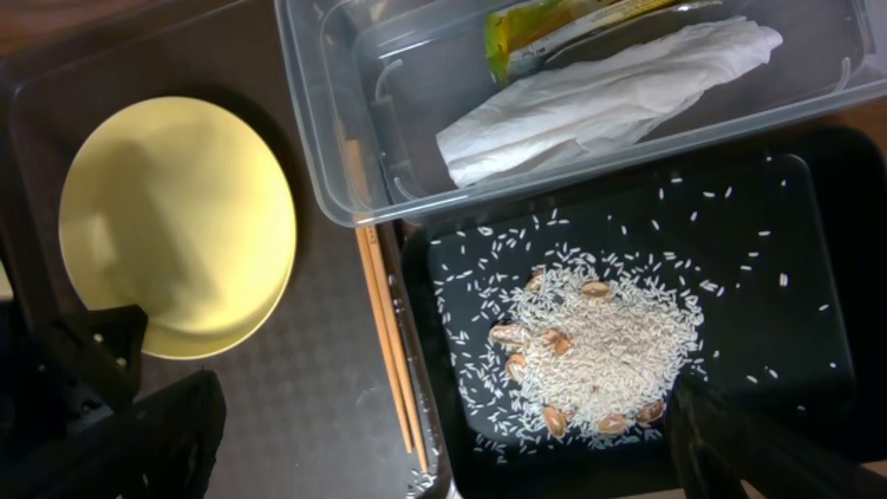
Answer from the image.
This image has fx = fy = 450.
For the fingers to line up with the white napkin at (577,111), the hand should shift 8 cm right.
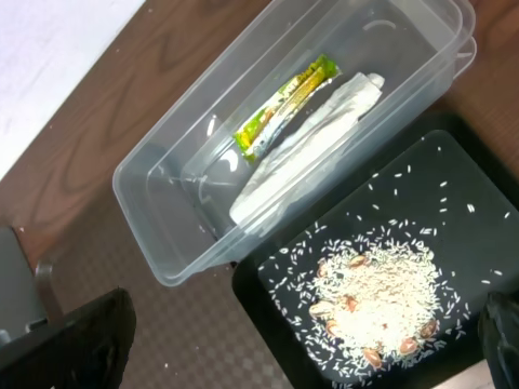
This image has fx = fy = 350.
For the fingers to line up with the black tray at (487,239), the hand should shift 16 cm right.
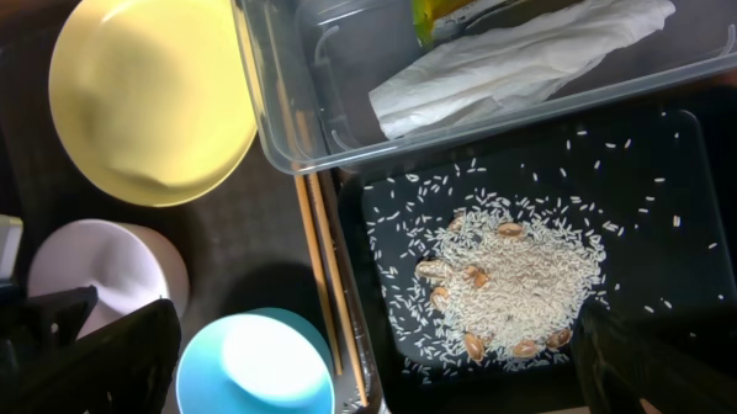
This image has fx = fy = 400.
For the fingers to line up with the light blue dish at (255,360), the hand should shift 10 cm left.
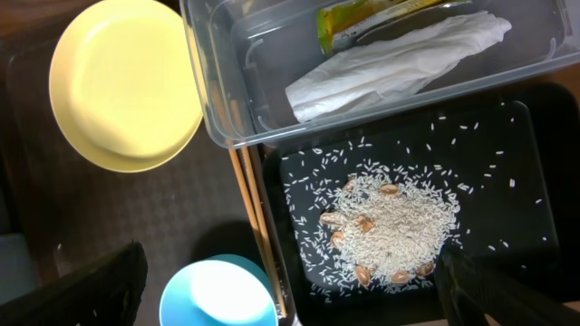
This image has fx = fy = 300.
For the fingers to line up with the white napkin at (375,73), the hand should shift 8 cm right.
